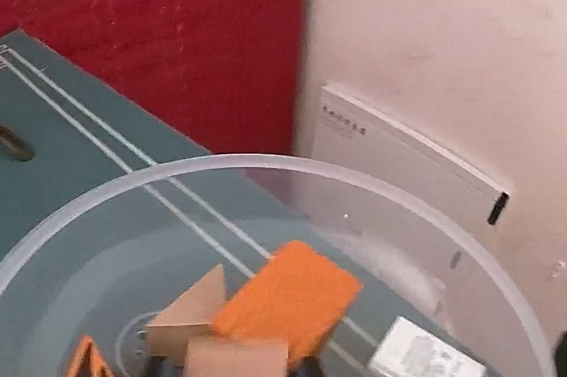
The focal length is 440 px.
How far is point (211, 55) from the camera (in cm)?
64.1
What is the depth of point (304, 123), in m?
0.89
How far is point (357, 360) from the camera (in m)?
0.18
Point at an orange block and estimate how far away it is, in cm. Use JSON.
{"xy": [300, 295], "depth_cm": 13.4}
